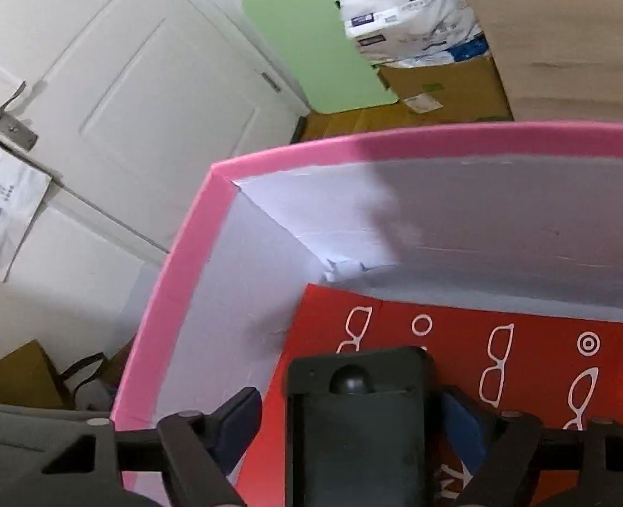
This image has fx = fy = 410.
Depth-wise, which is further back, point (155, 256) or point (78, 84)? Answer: Between point (155, 256) and point (78, 84), the object deeper in the scene is point (155, 256).
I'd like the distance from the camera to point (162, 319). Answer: Relative to the camera, point (162, 319) sits at a depth of 14.2 cm.
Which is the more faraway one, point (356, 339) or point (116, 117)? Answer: Of point (356, 339) and point (116, 117), the one with the larger depth is point (116, 117).
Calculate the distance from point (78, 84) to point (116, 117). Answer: The actual distance between point (78, 84) and point (116, 117) is close to 15.0 cm.
